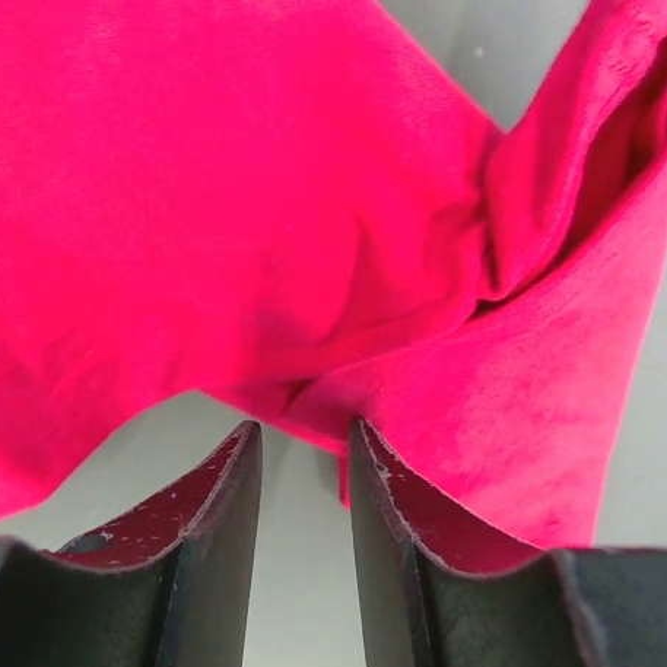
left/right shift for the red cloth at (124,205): 3.5 centimeters left
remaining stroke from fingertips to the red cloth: 1.6 centimeters
